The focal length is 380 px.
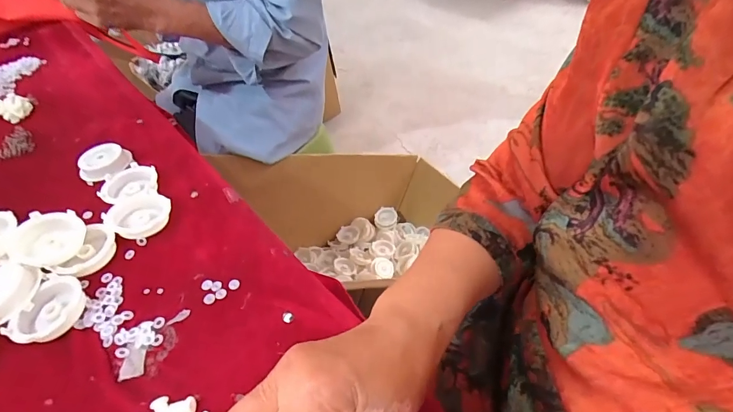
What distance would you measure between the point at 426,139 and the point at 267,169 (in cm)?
88.1

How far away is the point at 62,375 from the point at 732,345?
42.2 centimetres

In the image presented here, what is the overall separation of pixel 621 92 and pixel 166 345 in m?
0.359

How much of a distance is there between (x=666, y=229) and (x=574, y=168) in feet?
0.239

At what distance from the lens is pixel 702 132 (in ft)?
0.554

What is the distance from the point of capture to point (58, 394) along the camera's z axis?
0.935 feet

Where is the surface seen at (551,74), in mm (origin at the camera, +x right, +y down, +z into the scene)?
(888, -632, 1844)

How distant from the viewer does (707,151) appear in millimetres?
164

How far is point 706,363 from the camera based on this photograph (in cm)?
18.0

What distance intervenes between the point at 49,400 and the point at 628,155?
410 millimetres

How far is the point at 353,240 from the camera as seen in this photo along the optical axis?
0.981 metres

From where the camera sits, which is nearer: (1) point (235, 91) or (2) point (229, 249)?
(2) point (229, 249)

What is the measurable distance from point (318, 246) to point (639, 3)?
33.81 inches

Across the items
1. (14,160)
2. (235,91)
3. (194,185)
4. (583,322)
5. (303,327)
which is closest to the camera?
(583,322)

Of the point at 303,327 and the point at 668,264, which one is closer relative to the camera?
the point at 668,264

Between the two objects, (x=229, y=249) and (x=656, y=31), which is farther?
(x=229, y=249)

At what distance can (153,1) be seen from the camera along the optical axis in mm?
577

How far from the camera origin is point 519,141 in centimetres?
29.8

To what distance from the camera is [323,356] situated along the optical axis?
197 millimetres

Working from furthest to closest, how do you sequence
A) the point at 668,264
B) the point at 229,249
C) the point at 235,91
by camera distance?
the point at 235,91
the point at 229,249
the point at 668,264

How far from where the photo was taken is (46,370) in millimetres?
296

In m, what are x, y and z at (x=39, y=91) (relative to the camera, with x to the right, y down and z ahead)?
(-0.547, -0.191, 0.643)

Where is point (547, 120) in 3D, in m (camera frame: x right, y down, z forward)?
(0.119, -0.057, 0.253)
